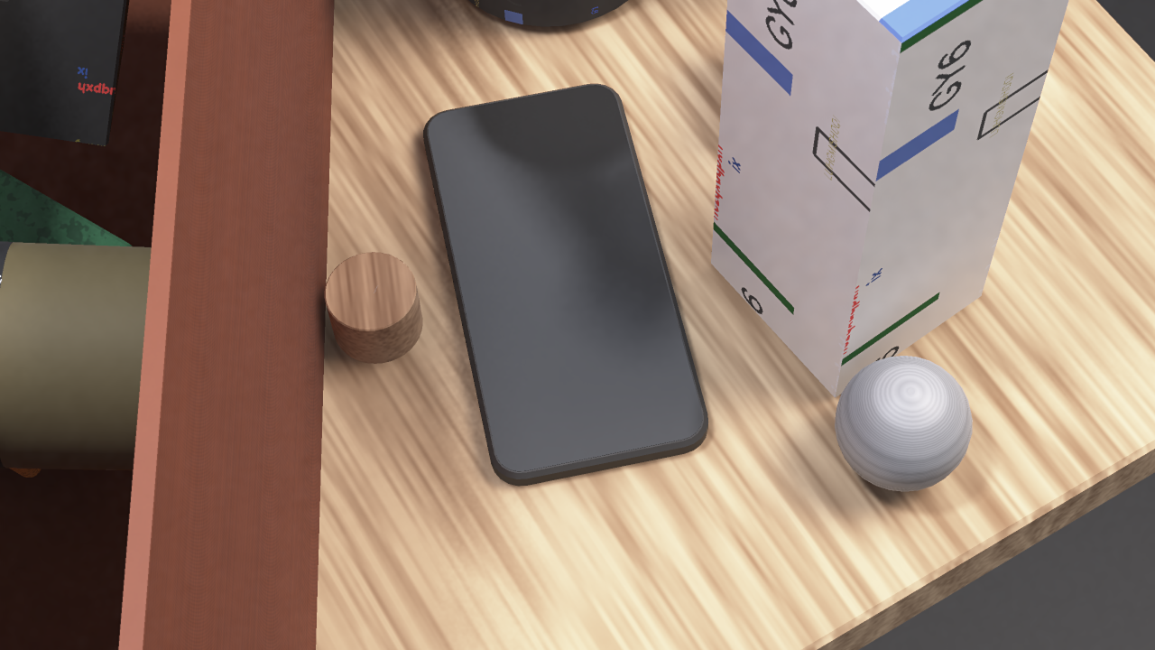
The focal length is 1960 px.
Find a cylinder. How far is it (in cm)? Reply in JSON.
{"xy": [374, 307], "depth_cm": 64.4}
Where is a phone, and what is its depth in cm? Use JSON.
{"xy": [562, 286], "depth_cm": 66.3}
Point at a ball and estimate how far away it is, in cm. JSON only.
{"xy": [903, 423], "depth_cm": 59.8}
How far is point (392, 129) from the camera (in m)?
0.71
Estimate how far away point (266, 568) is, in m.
0.52
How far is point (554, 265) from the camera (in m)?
0.67
